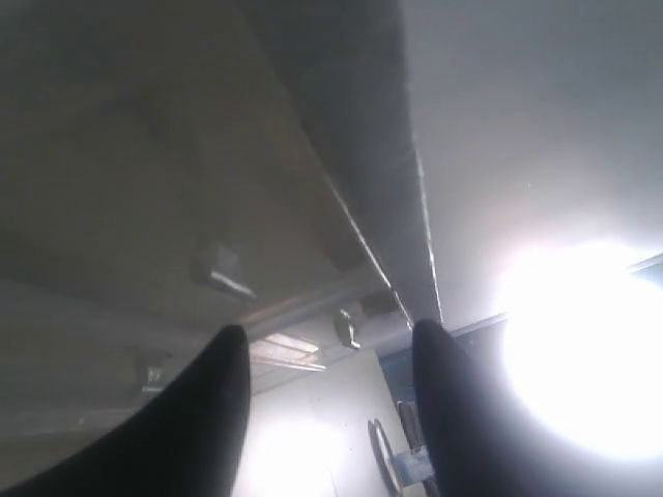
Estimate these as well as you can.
Give me the range from the camera to the spot at pixel <222, 416>. Measure in mm. 101 mm
From the camera's viewpoint, is the spot at pixel <445, 372> closer in than the spot at pixel <373, 451>? True or false? True
Less than 2000 mm from the camera: is that where the spot at pixel <299, 437> is? True or false? True
Of the two, the spot at pixel <351, 443> and the spot at pixel <465, 431>, which one is farther back? The spot at pixel <351, 443>
Estimate depth: the spot at pixel <467, 362>. Measure in mm. 93 mm
